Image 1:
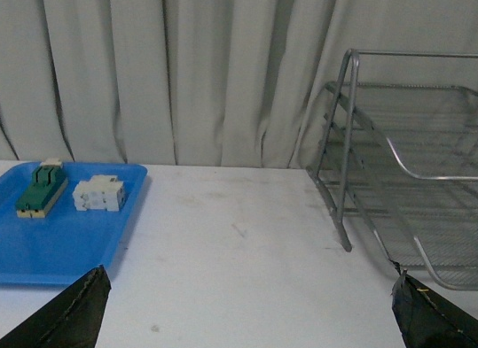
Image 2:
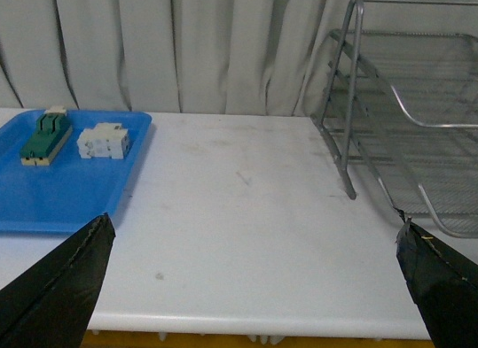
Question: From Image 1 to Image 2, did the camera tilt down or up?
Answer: down

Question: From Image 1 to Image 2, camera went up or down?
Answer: down

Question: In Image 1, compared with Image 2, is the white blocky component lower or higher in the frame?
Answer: lower

